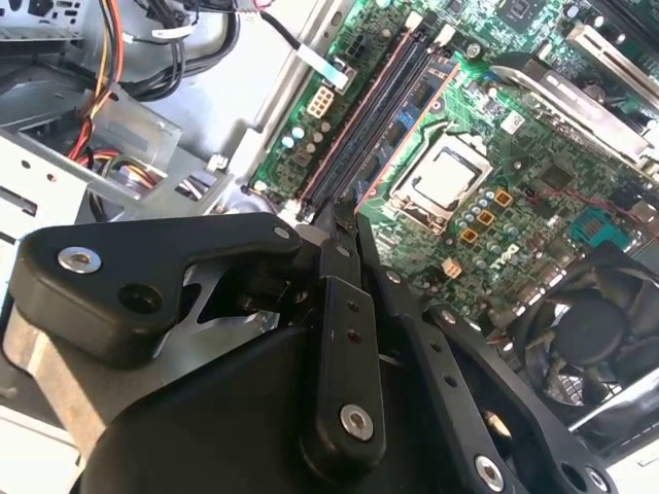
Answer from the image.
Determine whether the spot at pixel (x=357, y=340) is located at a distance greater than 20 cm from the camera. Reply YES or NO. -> NO
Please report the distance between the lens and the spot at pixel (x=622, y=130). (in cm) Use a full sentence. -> The distance from the camera to the spot at pixel (x=622, y=130) is 21.3 cm.
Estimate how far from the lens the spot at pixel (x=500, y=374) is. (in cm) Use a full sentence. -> Looking through the camera, the spot at pixel (x=500, y=374) is about 10.0 cm away.
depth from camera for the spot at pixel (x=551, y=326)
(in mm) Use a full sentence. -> From the lens, the spot at pixel (x=551, y=326) is about 267 mm away.
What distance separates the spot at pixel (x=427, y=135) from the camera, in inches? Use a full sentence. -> The spot at pixel (x=427, y=135) lies at roughly 11.3 in from the camera.
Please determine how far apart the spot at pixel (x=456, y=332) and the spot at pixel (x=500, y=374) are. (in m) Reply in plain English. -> Straight-line distance, the spot at pixel (x=456, y=332) to the spot at pixel (x=500, y=374): 0.016 m.
